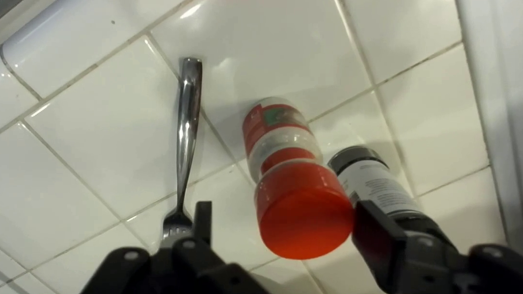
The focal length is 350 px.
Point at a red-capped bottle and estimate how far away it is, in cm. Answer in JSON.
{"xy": [295, 178], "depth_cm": 15.5}
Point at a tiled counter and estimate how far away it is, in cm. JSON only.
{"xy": [62, 164], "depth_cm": 26.8}
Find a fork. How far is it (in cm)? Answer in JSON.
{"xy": [189, 125], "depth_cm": 24.5}
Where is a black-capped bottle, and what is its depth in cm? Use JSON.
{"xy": [375, 185], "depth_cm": 22.5}
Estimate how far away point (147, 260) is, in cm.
11.3
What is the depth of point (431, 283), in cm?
9.3
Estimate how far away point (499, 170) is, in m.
0.288
